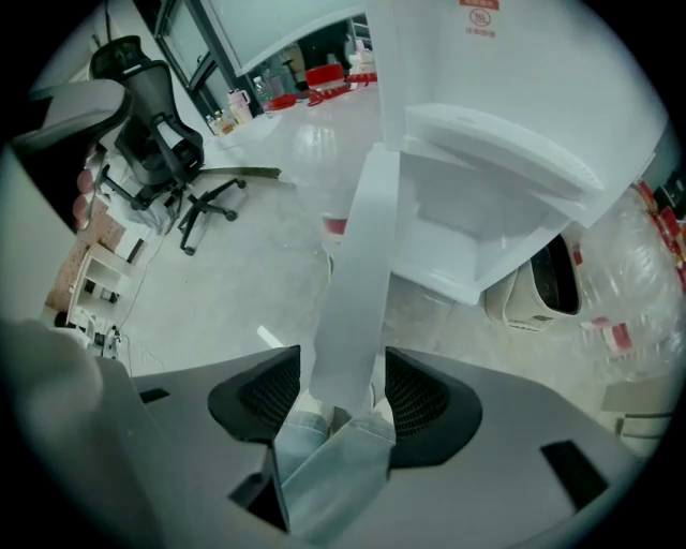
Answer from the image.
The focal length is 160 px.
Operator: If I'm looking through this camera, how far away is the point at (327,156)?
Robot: 233 millimetres.
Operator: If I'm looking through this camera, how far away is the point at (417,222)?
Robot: 474 millimetres.
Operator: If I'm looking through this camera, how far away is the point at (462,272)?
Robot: 395 millimetres.
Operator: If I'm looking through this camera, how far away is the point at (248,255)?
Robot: 711 millimetres.
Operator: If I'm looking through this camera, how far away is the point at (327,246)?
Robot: 576 millimetres.
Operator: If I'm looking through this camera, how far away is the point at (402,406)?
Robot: 83 millimetres.
